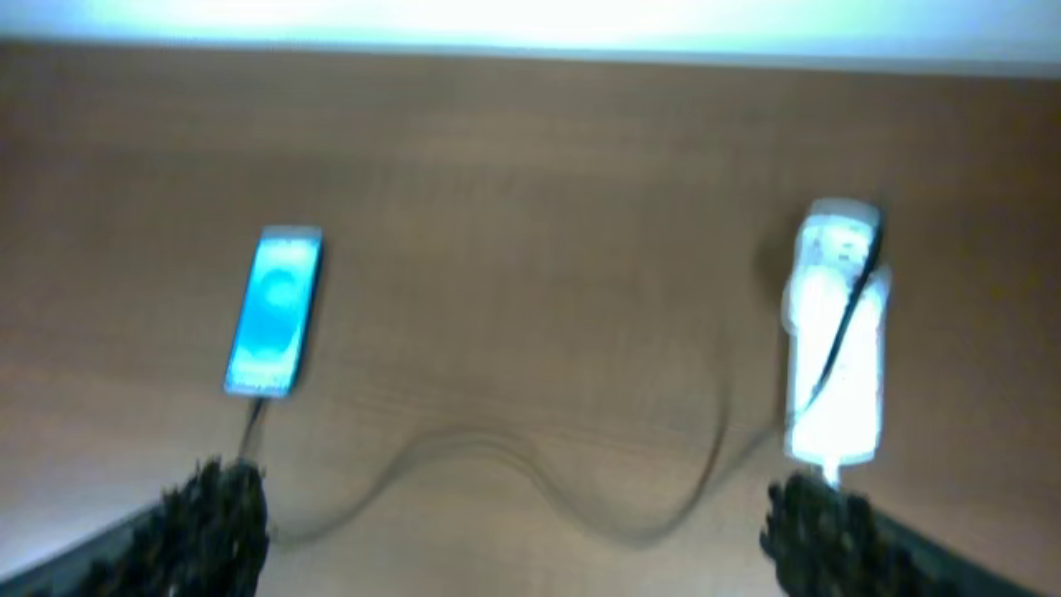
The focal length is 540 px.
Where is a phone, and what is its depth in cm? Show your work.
Position in the image: (282, 284)
Edges: (256, 396), (296, 228)
Span in the image = √((296 - 256)² + (396 - 228)²) = 173 px
True span ≈ 18.1 cm
Depth = focal length × true span / span in the image = 540 × 18.1 / 173 = 56.5 cm
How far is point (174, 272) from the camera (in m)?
0.59
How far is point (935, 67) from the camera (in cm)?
54.4
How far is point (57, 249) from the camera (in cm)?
61.8
